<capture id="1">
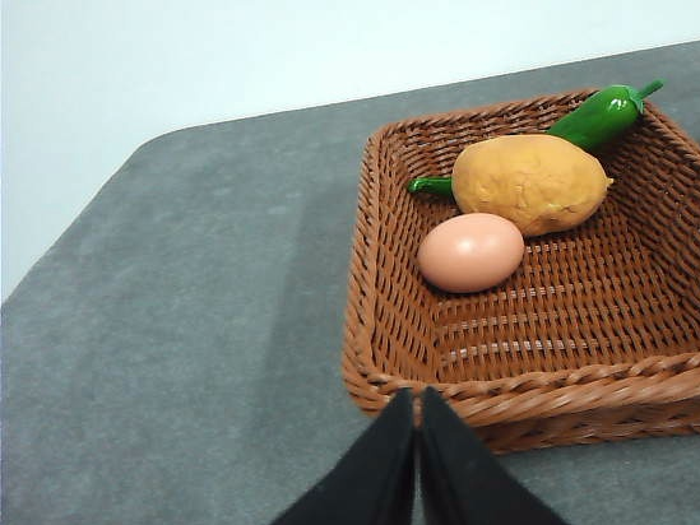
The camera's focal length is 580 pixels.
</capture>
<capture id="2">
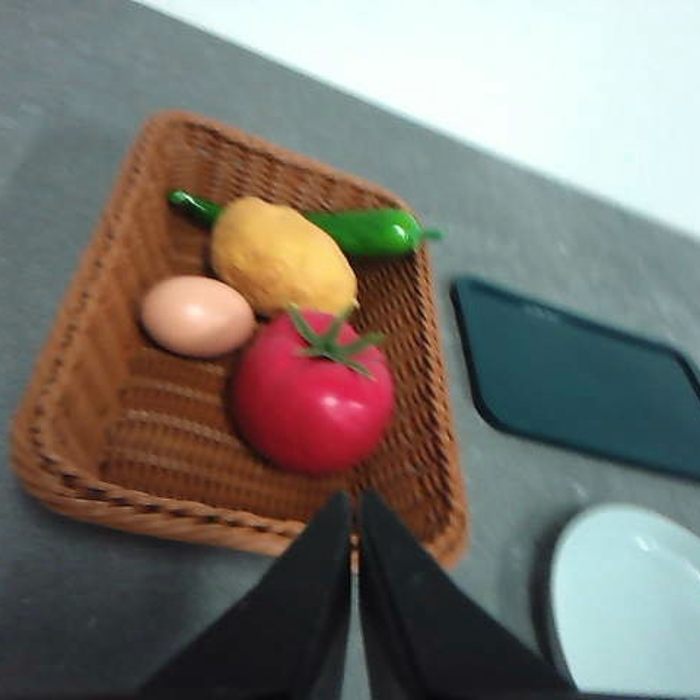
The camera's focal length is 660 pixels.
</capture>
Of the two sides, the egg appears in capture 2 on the left.
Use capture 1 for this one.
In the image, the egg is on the right.
